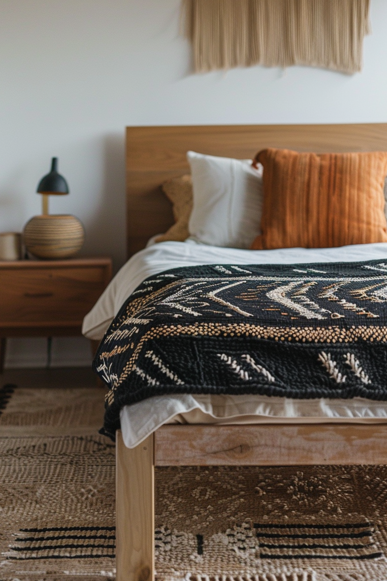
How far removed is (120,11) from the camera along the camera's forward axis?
9.72ft

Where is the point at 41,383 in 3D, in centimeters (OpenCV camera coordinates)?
(-70, 43, 285)

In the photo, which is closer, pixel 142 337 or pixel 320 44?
pixel 142 337

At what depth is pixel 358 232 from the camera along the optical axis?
2414 mm

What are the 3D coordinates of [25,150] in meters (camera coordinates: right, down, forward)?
(-0.82, -0.69, 3.04)

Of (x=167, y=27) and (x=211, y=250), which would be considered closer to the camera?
(x=211, y=250)

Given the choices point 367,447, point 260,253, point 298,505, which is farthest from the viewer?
point 260,253

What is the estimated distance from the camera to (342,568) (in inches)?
51.7

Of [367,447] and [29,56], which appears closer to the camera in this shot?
[367,447]

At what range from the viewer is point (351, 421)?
4.10ft

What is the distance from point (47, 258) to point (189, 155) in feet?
2.60

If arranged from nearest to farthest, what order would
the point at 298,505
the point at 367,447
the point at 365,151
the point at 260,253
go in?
the point at 367,447 → the point at 298,505 → the point at 260,253 → the point at 365,151

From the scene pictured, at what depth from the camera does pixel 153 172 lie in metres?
2.95

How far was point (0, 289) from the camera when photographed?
2675 mm

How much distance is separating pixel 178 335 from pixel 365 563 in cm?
65

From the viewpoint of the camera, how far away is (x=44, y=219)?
277cm

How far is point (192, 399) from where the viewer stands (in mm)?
1205

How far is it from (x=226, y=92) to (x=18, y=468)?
2.02m

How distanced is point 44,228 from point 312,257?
1.25m

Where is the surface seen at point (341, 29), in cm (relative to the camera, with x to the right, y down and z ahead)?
(71, -125, 298)

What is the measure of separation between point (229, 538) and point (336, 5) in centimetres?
254

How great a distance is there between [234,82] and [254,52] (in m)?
0.17

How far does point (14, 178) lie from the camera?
10.0 feet
